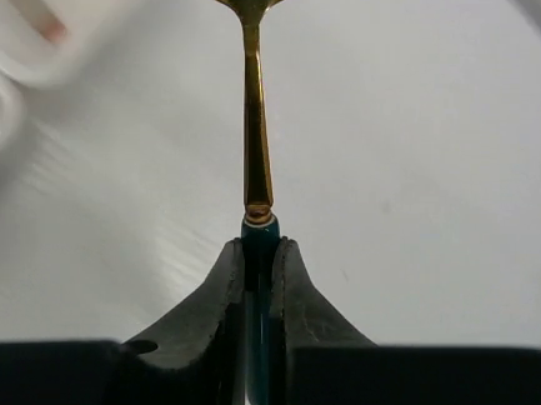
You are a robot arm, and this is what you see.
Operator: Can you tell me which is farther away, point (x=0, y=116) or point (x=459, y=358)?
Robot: point (x=0, y=116)
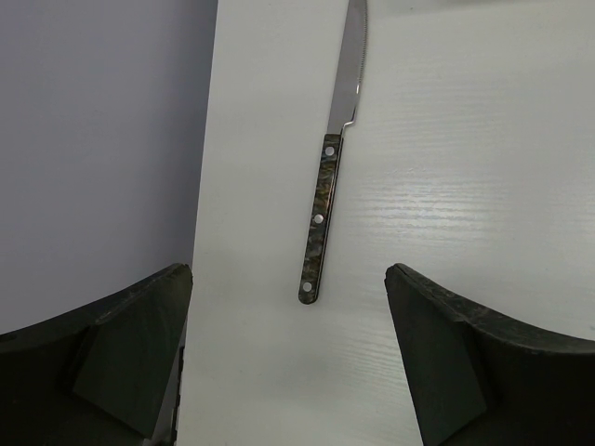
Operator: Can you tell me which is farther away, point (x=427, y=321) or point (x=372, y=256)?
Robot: point (x=372, y=256)
